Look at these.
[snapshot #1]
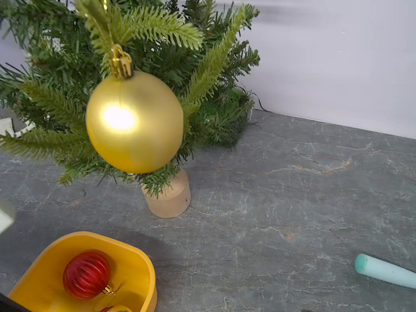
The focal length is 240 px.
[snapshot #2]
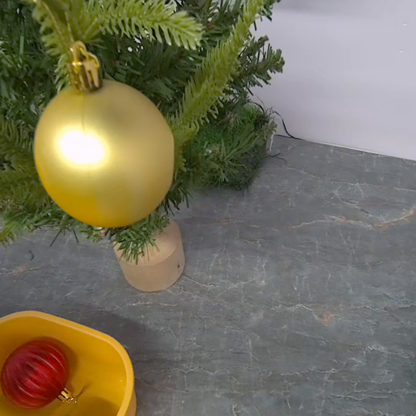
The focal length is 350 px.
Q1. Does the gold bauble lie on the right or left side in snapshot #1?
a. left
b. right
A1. a. left

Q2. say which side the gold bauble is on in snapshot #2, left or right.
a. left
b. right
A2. a. left

